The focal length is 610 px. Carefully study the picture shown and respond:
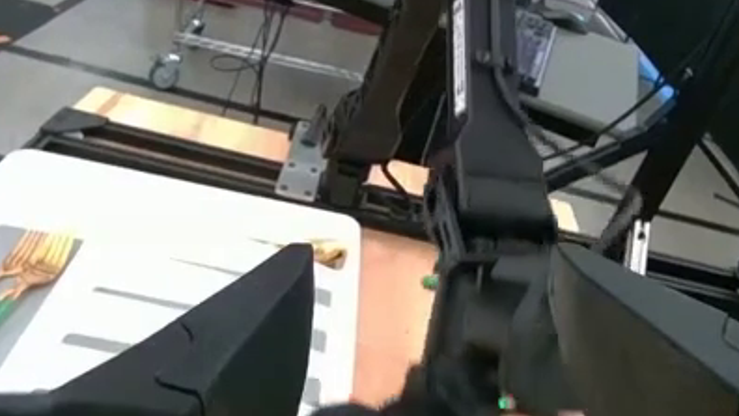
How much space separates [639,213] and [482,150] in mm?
454

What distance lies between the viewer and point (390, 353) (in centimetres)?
62.7

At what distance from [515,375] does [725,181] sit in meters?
3.48

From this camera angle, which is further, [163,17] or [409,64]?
[163,17]

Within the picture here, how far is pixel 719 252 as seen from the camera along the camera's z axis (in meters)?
2.61

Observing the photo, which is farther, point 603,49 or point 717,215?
point 717,215

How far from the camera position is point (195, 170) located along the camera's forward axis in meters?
0.77

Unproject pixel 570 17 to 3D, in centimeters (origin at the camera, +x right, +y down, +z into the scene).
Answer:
(54.6, -51.8, 159.7)

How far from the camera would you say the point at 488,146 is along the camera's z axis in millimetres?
384

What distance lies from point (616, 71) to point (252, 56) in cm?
186.7

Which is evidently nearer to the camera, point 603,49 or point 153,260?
point 153,260

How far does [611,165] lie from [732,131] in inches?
120.72

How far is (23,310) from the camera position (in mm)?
551

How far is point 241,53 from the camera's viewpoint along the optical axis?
9.225 feet

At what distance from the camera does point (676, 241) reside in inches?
103.11

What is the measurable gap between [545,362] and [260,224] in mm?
455

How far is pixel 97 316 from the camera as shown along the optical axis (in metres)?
0.57

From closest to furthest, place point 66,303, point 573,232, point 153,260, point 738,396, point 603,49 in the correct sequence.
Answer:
point 738,396 → point 66,303 → point 153,260 → point 573,232 → point 603,49

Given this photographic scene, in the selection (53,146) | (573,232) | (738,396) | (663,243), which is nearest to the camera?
(738,396)

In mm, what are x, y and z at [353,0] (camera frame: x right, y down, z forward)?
(-30, -399, 1142)

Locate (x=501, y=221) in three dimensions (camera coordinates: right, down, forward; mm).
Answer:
(80, 8, 368)

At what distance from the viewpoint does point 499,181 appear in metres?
0.38

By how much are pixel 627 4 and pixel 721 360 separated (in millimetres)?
4794
